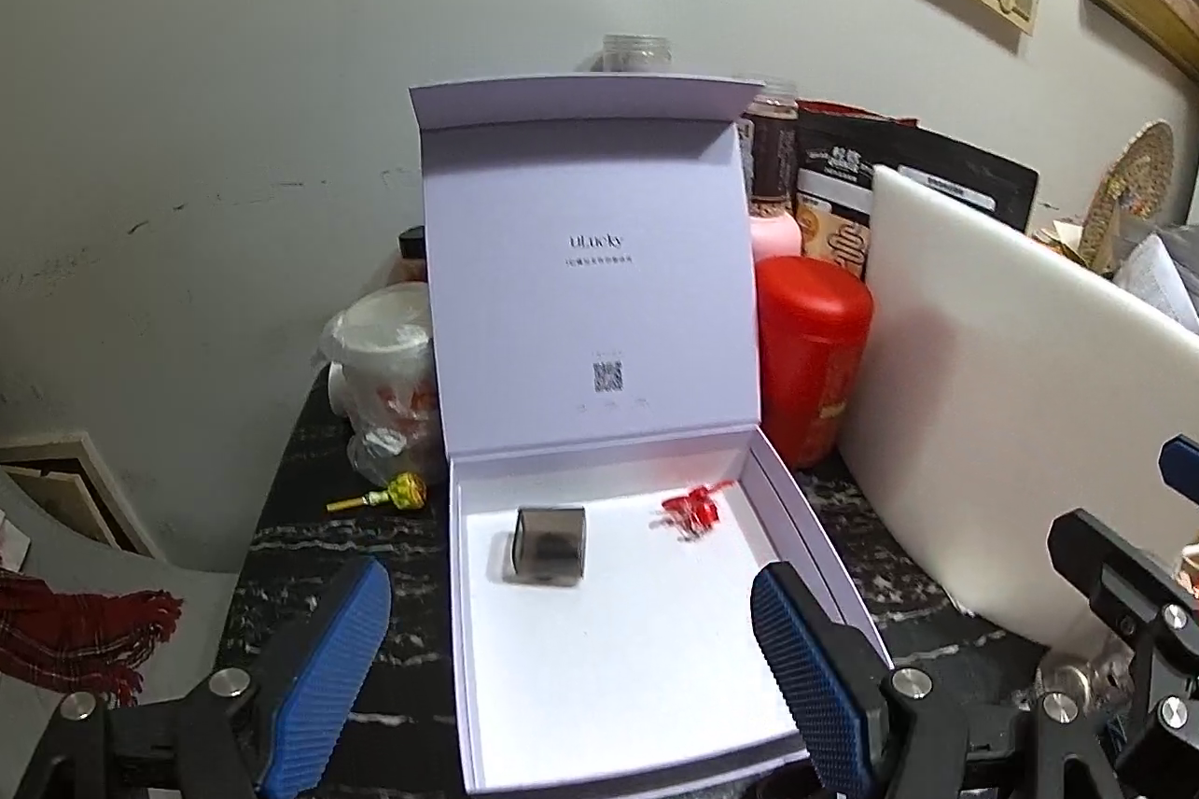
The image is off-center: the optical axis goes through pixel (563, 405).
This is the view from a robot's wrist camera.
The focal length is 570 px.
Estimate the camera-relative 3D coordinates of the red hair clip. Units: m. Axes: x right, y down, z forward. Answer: (0.090, 0.069, 0.389)
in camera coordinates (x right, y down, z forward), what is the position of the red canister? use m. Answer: (0.172, -0.042, 0.372)
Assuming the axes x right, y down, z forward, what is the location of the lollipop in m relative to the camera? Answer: (-0.124, 0.062, 0.406)
